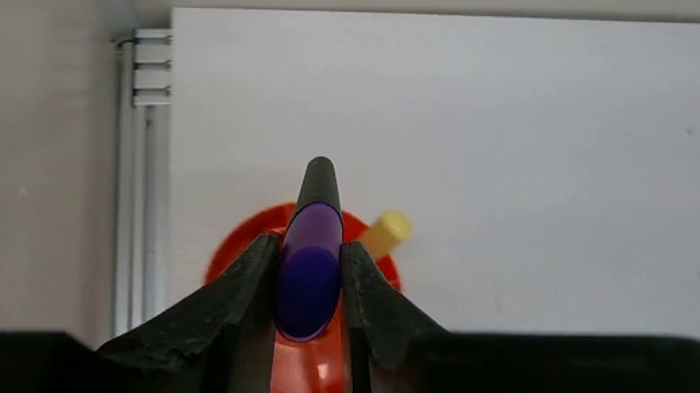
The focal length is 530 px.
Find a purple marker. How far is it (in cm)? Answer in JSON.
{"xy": [310, 272], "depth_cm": 11.5}
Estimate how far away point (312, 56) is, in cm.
55.4
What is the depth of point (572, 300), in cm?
51.7
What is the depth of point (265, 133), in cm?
52.1
